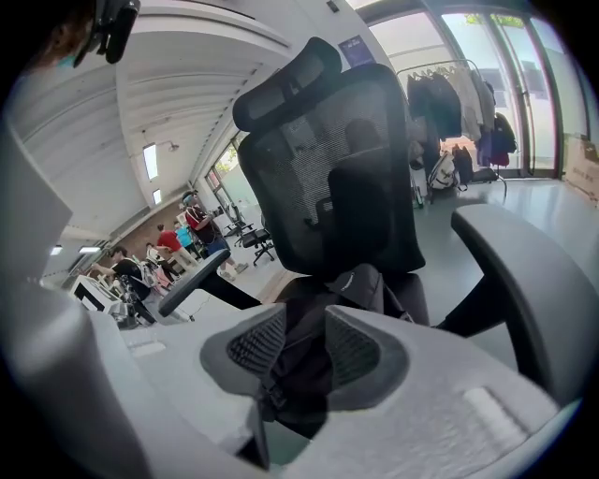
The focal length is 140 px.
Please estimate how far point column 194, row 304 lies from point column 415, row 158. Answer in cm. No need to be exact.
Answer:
397 cm
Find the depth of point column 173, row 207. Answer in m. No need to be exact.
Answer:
4.17 m
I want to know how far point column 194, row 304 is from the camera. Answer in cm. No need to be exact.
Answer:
206 cm
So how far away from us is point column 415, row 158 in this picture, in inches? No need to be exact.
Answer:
49 in
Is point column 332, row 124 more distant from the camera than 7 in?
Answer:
yes
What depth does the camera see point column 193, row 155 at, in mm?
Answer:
3074 mm
